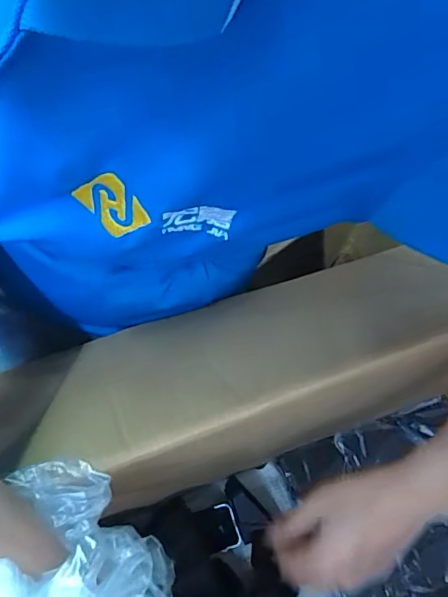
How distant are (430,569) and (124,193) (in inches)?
19.49

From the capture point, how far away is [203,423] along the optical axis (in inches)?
10.49

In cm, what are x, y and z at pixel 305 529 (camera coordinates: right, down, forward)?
(6.4, 18.2, 37.6)

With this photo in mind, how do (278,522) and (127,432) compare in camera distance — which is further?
(278,522)

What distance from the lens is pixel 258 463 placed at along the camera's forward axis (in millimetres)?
534

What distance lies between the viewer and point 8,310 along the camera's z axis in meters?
0.433

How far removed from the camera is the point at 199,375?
1.022ft

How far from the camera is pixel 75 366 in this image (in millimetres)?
370

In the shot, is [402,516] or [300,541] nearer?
[402,516]

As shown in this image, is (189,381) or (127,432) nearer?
(127,432)

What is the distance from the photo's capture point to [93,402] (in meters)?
0.311

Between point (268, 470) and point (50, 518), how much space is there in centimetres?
36.3

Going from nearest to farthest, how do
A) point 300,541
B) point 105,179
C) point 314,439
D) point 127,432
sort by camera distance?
point 105,179 → point 127,432 → point 300,541 → point 314,439

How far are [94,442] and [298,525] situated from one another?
19.8cm

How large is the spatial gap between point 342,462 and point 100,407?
32.0cm

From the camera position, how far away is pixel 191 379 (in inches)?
12.16

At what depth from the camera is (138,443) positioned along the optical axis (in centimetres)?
25.6

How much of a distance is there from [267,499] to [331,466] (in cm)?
7.9

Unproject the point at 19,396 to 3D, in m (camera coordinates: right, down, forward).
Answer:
(-0.146, 0.071, 0.343)

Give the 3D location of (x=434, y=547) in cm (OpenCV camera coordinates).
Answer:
(21.7, 25.8, 49.9)

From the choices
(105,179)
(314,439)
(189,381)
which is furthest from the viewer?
(314,439)

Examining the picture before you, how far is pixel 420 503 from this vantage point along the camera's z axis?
32.9 centimetres

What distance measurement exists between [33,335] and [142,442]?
0.645 ft
